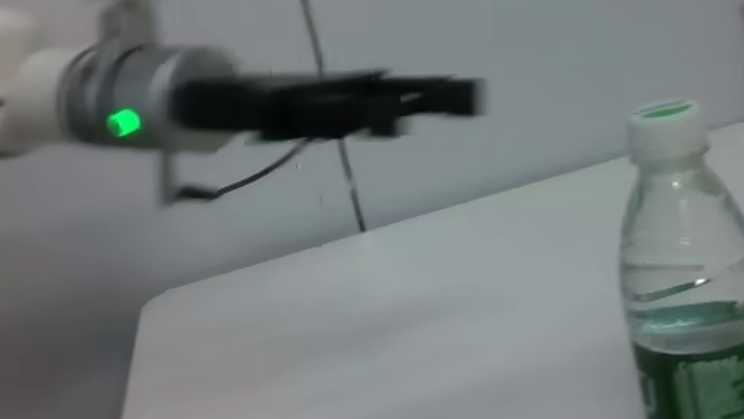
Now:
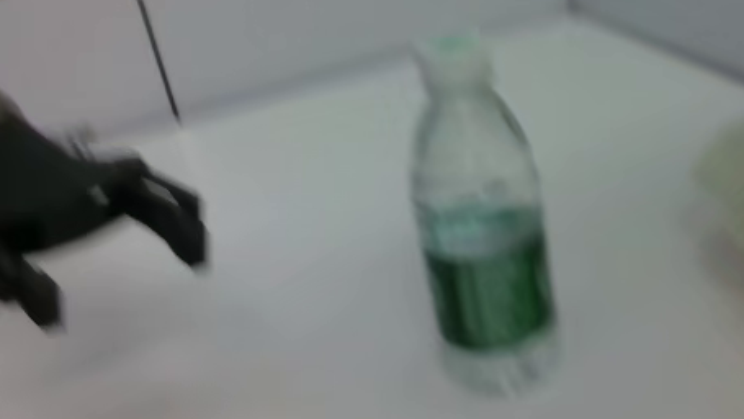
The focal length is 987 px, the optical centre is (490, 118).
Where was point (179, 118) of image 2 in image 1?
[363, 228]
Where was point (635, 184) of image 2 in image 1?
out of view
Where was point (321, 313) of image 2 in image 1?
out of view
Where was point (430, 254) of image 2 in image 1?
[641, 349]
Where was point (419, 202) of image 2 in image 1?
[627, 289]
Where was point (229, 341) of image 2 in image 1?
out of view
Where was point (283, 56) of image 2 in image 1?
[462, 166]
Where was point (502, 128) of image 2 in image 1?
[721, 208]
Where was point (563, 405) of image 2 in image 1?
out of view
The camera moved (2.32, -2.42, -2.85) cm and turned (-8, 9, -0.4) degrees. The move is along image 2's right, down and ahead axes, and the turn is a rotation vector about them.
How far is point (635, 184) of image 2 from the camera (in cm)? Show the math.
In image 1: out of view, so can't triangulate
Depth by eye ≈ 65.7 cm
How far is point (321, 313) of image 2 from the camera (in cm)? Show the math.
In image 1: out of view, so can't triangulate
Depth by eye ≈ 56.8 cm
